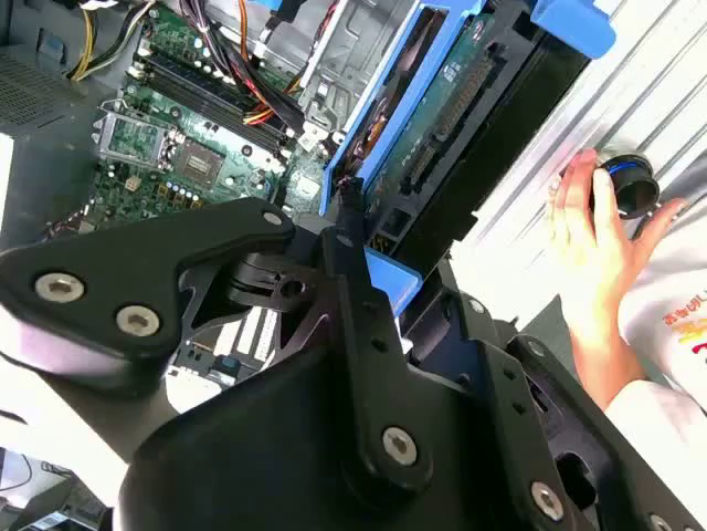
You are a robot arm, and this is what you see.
I want to know how far the spot at pixel (266, 252) is from the camera. Roughly is fine. Say it as you would aloud.
Ten centimetres.
Tell me if the disk at pixel (442, 123) is beyond 20 centimetres from the camera. Answer yes or no.
No.
Looking at this photo, what's the depth of the spot at pixel (421, 355)? Roughly is fine. Say it as you would aloud.
Thirteen centimetres.
From the camera's viewpoint, is the spot at pixel (512, 480) closer in than the spot at pixel (601, 79)? Answer yes or no.
Yes.
Please identify which of the spot at pixel (428, 294) and the spot at pixel (581, 96) is nearest the camera.
The spot at pixel (428, 294).
Say how far the disk at pixel (442, 123) is from the spot at pixel (428, 294). Roughly is fine. Say it as you would aloud.
Five centimetres.
